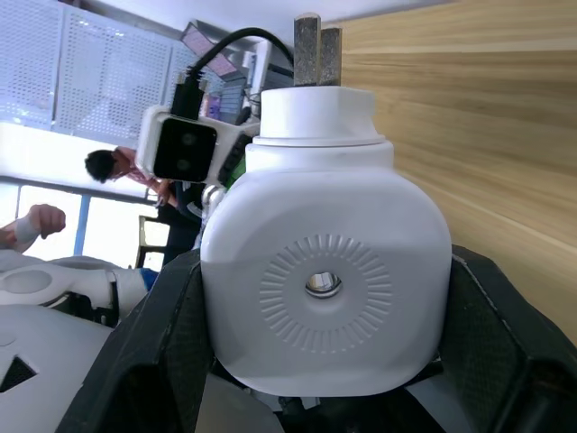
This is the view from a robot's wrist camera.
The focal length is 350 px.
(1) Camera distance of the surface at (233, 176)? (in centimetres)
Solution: 25.6
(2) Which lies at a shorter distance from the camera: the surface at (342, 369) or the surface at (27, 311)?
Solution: surface at (342, 369)
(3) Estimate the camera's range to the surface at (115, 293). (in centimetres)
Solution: 34.6
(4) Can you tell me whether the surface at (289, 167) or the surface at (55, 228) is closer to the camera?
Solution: surface at (289, 167)
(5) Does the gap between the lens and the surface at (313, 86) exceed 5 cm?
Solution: yes
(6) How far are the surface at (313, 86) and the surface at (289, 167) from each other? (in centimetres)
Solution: 2.0
